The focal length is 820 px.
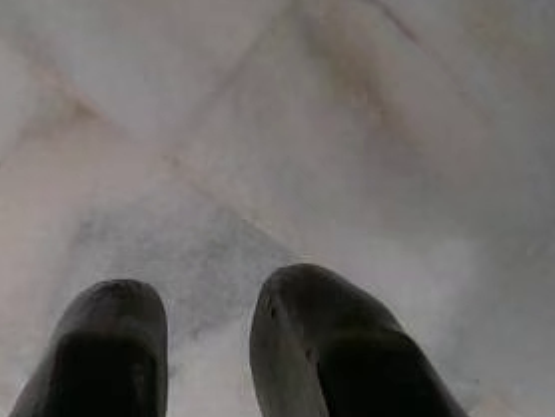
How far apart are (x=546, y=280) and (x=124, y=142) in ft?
1.194

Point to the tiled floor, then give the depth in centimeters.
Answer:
(102, 132), 69.4 centimeters

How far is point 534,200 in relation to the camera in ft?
2.279

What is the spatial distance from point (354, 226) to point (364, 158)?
57mm

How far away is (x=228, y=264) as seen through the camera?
682mm

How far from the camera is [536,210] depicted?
694 millimetres

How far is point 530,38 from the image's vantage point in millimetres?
709

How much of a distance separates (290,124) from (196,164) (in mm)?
86

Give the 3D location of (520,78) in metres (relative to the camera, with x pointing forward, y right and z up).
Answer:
(0.705, 0.194, 0.105)

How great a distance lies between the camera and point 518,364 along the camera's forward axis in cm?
68.0

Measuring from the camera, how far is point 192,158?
0.692 m

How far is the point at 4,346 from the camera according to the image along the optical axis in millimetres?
673

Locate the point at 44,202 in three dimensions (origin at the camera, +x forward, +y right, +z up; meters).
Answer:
(0.686, -0.203, 0.005)

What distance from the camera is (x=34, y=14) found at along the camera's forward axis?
706mm

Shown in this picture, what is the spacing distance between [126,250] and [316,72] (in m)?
0.220
